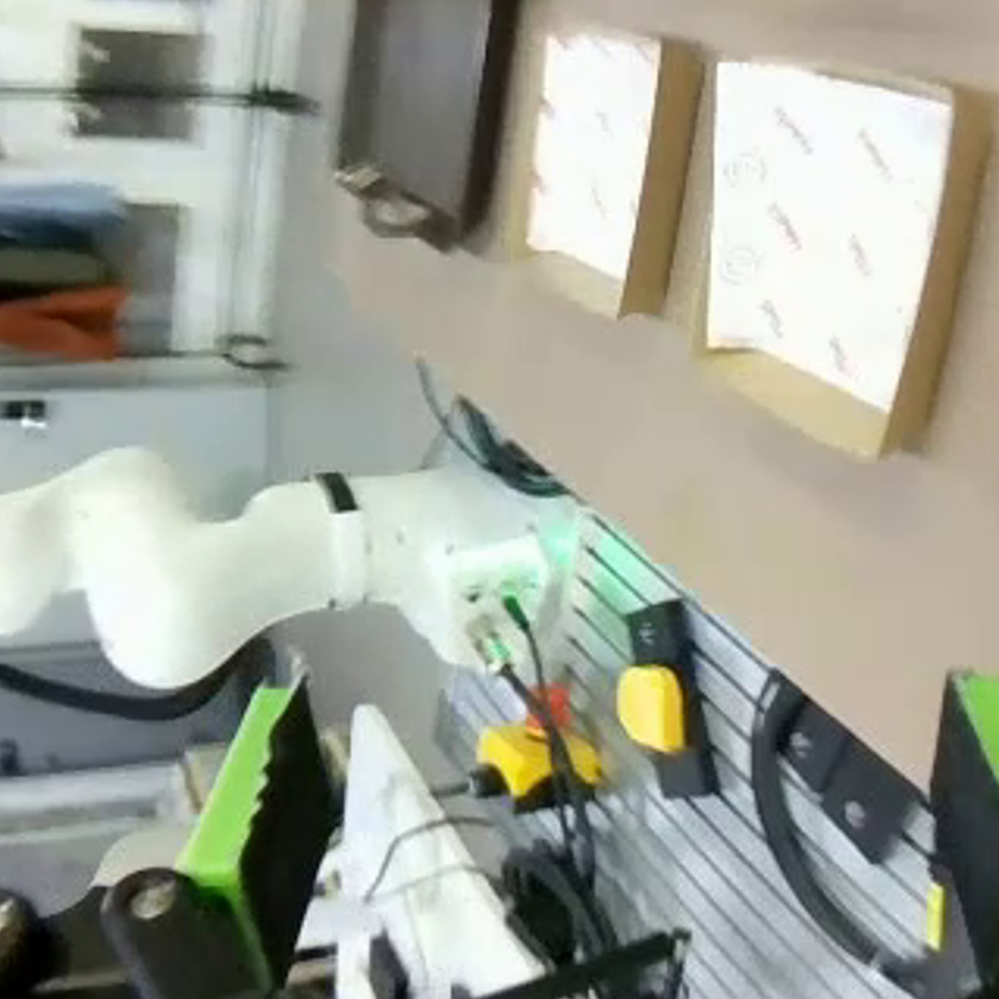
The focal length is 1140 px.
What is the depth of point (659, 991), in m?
0.801
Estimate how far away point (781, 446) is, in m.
0.508
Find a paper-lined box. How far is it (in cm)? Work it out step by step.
Pixel: (618, 95)
Edges: (584, 305), (625, 35)
Apparent span = sqrt((625 - 584)^2 + (305 - 35)^2) = 273 px
Physical span ≈ 14.8 cm
Depth = focal length * physical span / apparent span = 1140 * 14.8 / 273 = 61.8 cm
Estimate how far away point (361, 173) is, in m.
0.942
